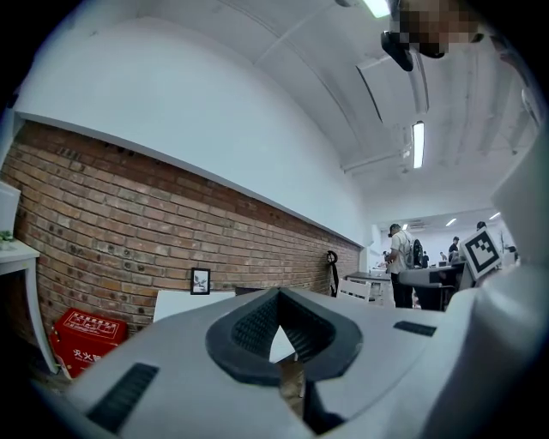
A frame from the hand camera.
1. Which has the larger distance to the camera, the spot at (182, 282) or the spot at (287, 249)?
The spot at (287, 249).
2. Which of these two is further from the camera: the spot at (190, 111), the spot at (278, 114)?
The spot at (278, 114).
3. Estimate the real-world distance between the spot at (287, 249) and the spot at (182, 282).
About 88.2 cm.
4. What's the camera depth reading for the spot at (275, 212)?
About 114.9 cm.
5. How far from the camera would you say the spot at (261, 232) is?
About 101.7 cm.
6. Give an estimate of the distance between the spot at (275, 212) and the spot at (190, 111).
About 98.0 cm.
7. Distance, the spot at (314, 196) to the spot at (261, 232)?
About 74.4 cm.
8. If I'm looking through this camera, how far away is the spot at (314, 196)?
About 138.0 cm.
